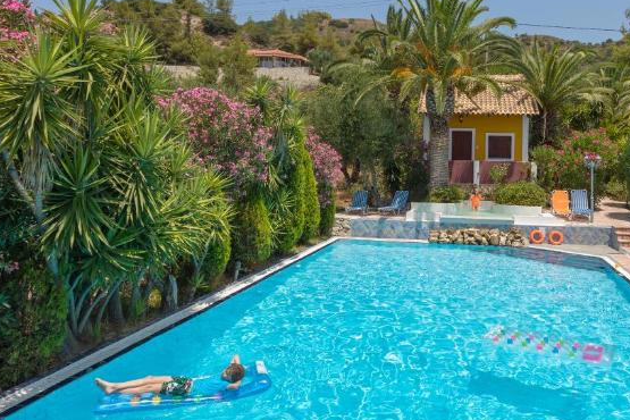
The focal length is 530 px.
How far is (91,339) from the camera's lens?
9.83 metres

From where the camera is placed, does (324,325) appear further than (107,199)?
Yes

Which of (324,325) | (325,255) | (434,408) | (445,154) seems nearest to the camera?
(434,408)

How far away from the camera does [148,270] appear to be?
33.1ft

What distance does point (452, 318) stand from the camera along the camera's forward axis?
1114 cm

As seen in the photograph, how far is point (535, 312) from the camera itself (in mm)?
11151

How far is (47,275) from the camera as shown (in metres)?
7.90

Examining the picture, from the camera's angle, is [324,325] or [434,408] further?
[324,325]

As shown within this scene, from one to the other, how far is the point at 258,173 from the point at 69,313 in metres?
5.01

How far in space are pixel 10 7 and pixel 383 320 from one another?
819 centimetres

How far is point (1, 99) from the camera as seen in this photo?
6.77 metres

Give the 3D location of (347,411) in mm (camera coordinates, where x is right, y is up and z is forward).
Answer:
(502, -2730, 7613)

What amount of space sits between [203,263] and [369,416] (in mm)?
5692

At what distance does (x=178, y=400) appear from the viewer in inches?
315

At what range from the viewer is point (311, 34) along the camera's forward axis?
249 ft

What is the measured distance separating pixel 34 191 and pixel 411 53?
17.4 meters

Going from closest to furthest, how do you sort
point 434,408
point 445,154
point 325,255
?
point 434,408 → point 325,255 → point 445,154

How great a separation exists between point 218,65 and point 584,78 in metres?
37.4

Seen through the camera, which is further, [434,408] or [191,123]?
[191,123]

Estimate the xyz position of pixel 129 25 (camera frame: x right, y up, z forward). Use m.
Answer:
(-2.72, 2.79, 8.34)

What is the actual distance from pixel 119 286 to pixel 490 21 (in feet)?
58.2

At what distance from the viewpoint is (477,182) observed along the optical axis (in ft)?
84.4

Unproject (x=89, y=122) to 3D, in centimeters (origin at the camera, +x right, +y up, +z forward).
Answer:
(-303, 124, 786)
